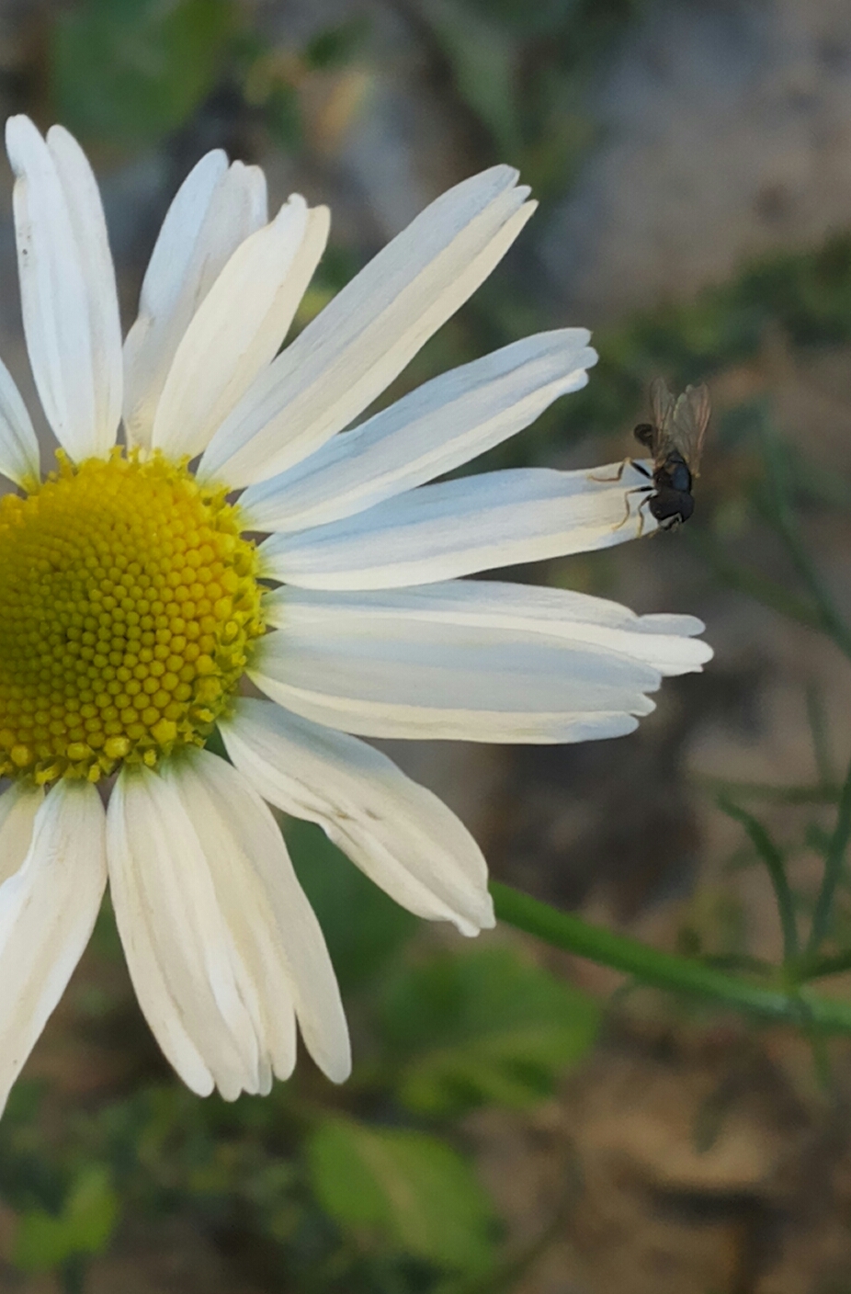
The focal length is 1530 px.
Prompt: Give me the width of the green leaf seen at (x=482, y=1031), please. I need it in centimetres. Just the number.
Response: 1.0

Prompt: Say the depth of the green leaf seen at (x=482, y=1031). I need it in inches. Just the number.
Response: 3.9

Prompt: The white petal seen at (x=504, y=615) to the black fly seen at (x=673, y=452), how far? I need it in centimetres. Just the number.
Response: 1.3

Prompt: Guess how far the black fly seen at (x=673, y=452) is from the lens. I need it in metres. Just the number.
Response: 0.062

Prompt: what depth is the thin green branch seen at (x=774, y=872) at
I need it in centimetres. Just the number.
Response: 6.4

